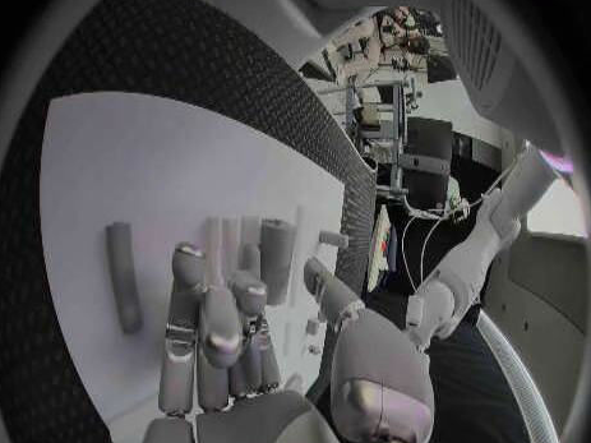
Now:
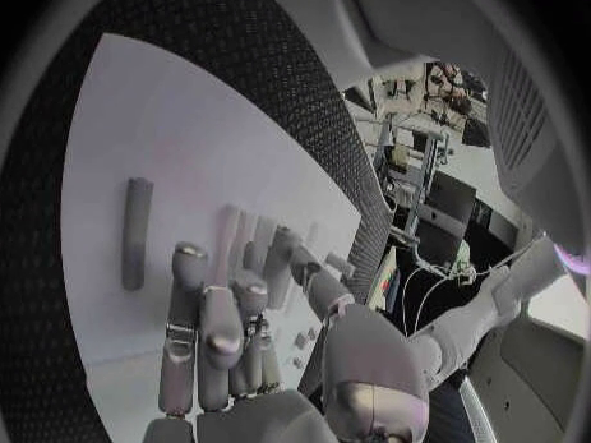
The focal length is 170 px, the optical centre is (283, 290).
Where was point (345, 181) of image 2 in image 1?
[321, 156]
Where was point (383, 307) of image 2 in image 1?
[386, 267]
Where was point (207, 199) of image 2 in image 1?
[187, 220]
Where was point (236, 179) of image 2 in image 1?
[212, 190]
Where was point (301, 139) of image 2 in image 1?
[267, 128]
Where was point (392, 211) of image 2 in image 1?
[374, 170]
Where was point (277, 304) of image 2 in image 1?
[278, 299]
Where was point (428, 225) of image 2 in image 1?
[412, 173]
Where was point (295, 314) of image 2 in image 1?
[300, 303]
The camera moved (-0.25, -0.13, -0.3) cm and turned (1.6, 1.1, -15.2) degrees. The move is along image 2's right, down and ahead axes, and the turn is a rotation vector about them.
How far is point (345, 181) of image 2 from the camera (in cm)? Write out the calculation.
In image 1: (321, 156)
Lens distortion: too large to triangulate
Depth by eye ~ 22.7 cm
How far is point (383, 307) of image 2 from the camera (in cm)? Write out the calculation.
In image 1: (386, 267)
Lens distortion: too large to triangulate
Depth by eye ~ 156.4 cm
